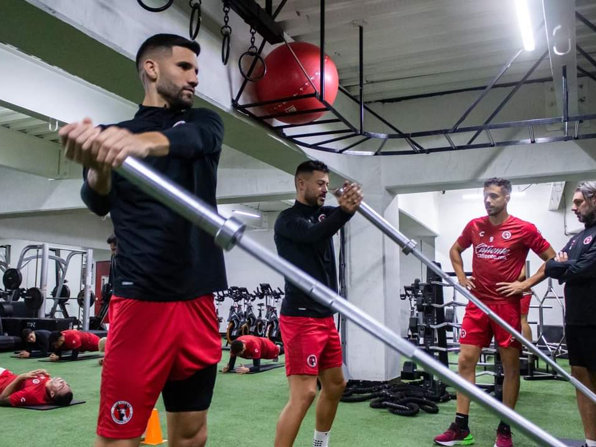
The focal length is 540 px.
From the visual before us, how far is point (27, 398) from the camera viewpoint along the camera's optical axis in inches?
168

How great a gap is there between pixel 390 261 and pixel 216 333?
459cm

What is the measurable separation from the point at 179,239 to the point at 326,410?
152cm

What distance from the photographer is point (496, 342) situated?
130 inches

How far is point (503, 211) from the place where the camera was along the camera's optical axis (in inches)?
136

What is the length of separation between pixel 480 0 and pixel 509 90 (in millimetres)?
2043

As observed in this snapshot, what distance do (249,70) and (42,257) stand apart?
290 inches

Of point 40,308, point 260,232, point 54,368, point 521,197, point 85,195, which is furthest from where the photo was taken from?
point 260,232

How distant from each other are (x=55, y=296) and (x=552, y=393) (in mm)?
8604

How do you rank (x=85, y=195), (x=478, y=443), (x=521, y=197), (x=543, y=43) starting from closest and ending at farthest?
(x=85, y=195)
(x=478, y=443)
(x=543, y=43)
(x=521, y=197)

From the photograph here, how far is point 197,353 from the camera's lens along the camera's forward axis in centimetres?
147

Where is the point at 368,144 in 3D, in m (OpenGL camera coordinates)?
(0.77, 0.85, -5.91)

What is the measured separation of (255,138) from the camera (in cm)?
405

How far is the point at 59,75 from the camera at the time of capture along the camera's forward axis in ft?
16.2

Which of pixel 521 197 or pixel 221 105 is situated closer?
pixel 221 105

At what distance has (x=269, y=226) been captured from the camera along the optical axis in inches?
536

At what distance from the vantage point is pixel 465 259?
1196cm

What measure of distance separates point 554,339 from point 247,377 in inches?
214

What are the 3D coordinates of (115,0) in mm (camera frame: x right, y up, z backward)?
(-857, 1043, -2552)

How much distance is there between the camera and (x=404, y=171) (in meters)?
5.84

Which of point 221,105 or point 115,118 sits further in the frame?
point 115,118

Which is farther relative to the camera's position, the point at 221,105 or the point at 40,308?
the point at 40,308

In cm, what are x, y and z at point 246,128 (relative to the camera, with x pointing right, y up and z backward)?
(-36, 66, -381)
